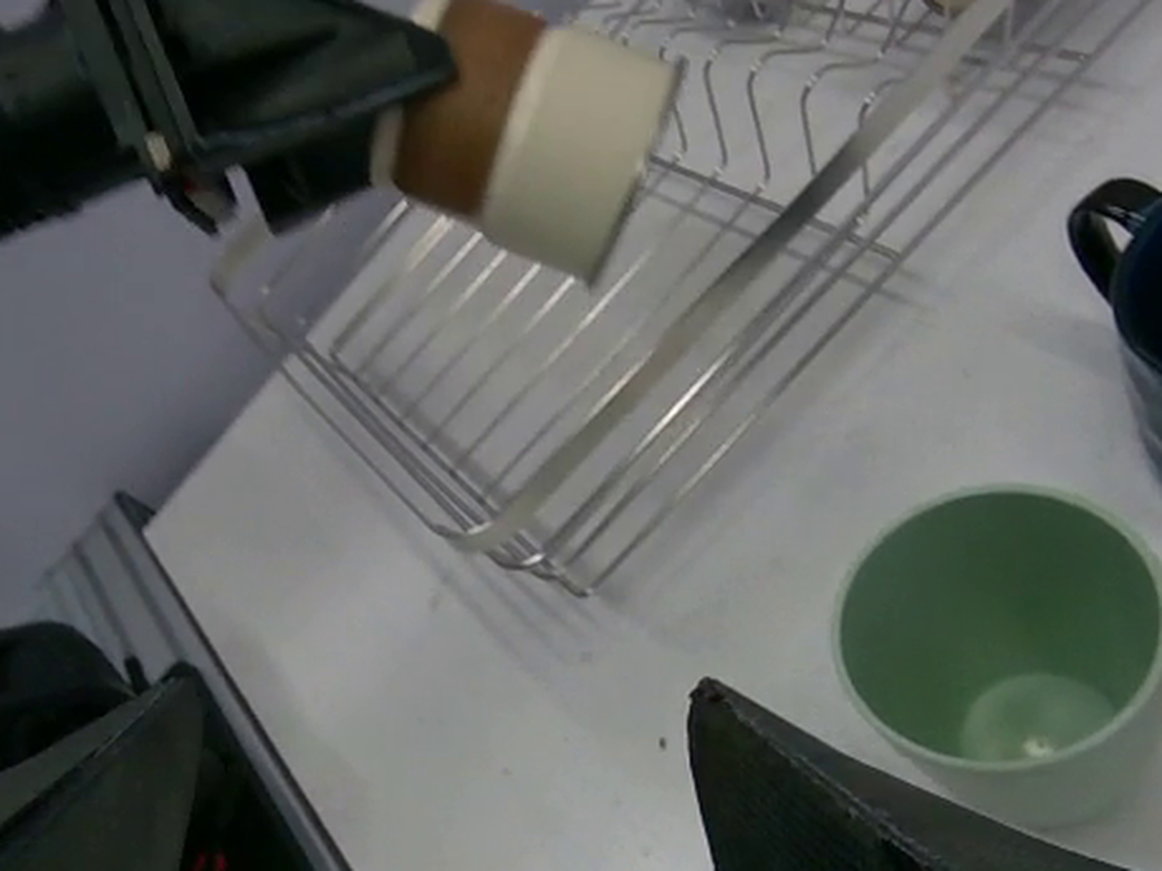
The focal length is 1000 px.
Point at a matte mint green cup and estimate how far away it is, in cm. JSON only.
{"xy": [1009, 617], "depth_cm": 30.6}
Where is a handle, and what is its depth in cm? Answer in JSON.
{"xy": [1120, 203], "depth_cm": 30.9}
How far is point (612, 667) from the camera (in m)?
0.430
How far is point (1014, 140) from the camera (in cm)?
43.1
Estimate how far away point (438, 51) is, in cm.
29.3
